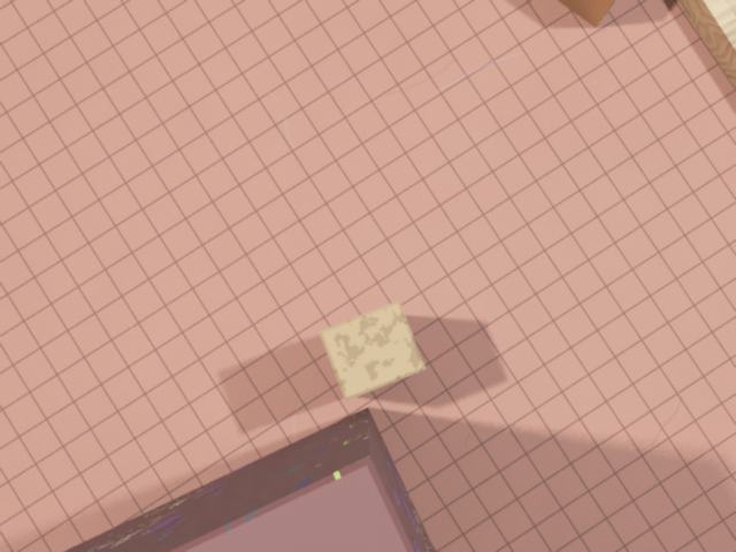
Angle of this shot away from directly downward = 5°
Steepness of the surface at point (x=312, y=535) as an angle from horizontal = 0°
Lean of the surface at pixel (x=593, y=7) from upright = 0°
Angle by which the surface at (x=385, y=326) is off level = 0°
